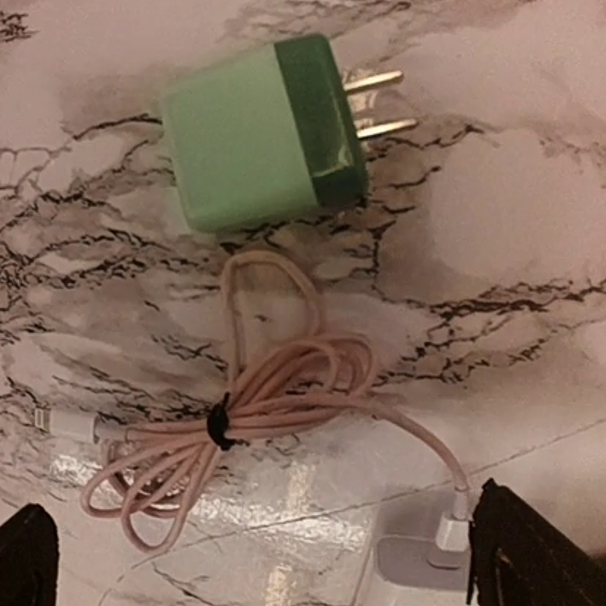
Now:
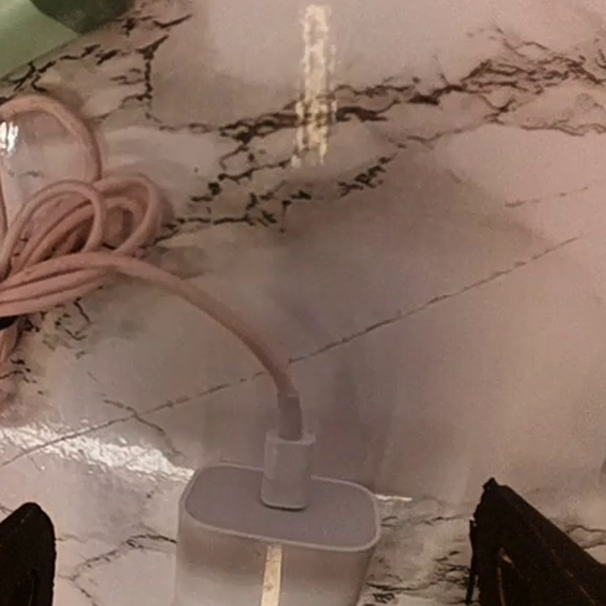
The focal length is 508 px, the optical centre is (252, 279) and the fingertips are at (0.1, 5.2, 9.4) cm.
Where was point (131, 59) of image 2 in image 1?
[361, 236]
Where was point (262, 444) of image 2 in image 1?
[436, 524]
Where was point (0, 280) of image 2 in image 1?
[232, 407]
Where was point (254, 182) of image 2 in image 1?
[450, 350]
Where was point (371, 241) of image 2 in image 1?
[524, 396]
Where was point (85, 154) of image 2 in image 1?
[313, 310]
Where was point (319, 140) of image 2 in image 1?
[500, 323]
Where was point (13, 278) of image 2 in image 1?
[249, 406]
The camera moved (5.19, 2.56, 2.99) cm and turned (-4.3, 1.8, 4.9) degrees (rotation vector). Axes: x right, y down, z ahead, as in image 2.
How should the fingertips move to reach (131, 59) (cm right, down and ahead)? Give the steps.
Same point in image 1: (361, 236)
Lens distortion: large, but it mostly cancels out here
Without the rotation = (361, 236) rotated by (4.3, -1.8, -4.9) degrees = (340, 189)
Parallax in x = 340 - 131 = 209 px
Pixels from centre = 340 - 252 = 88 px
Depth = (focal length * move right - pixels from centre * move ahead) / parallax = (508 * 5.19 - 88 * 2.99) / 209 = (2636.52 - 263.12) / 209 = 2373.4 / 209 = 11.4 cm
Right of the camera ≈ -3.0 cm
Down from the camera ≈ -5.4 cm
From the fingertips = (right, down, depth) - fingertips = (-3.0, -5.4, 11.4) - (0.1, 5.2, 9.4) = (-3.1, -10.6, 2.0) cm
Between the fingers? no
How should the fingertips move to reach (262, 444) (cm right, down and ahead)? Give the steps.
Same point in image 1: (436, 524)
Lens distortion: too large to triangulate
Depth by eye ≈ 11.4 cm
Right of the camera = (x - centre x) * depth / focal length = (262 - 252) * 11.4 / 508 = 0.2 cm
Down from the camera = (y - centre y) * depth / focal length = (444 - 279) * 11.4 / 508 = 3.7 cm
From the fingertips = (right, down, depth) - fingertips = (0.2, 3.7, 11.4) - (0.1, 5.2, 9.4) = (0.1, -1.5, 2.0) cm
Between the fingers? no
